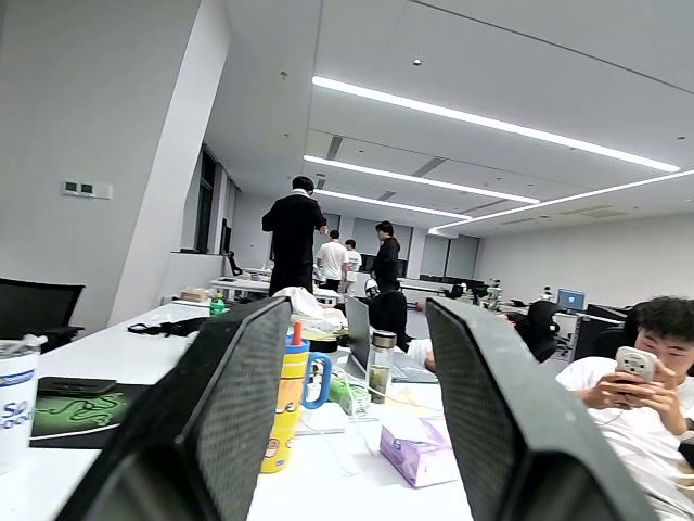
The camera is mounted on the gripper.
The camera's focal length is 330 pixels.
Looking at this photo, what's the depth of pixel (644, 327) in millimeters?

1001 mm

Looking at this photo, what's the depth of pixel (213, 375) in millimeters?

60 mm

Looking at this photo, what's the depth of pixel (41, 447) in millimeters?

509 mm

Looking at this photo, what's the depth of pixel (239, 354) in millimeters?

68 mm

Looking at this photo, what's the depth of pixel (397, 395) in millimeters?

881 mm

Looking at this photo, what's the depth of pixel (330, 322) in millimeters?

1574 mm

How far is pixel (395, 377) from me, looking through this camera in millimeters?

1041 mm

